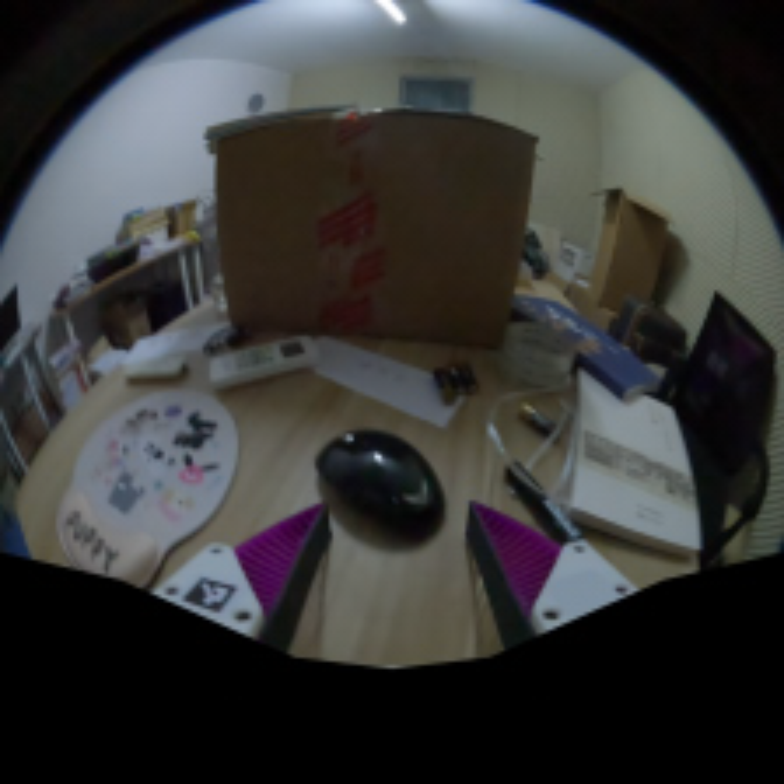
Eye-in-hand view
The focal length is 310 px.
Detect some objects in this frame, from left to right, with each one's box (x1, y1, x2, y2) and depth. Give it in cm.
- white paper sheet: [122, 326, 224, 364], 41.5 cm
- cardboard box: [206, 112, 536, 346], 32.5 cm
- white remote control: [210, 336, 318, 388], 31.7 cm
- black computer mouse: [315, 430, 444, 536], 19.9 cm
- white paper sheet: [315, 336, 462, 427], 33.0 cm
- small battery: [434, 368, 455, 406], 32.8 cm
- black pen: [508, 462, 584, 542], 22.2 cm
- blue book: [511, 294, 662, 402], 37.2 cm
- small battery: [518, 402, 556, 438], 28.9 cm
- cardboard box: [567, 276, 616, 332], 190.4 cm

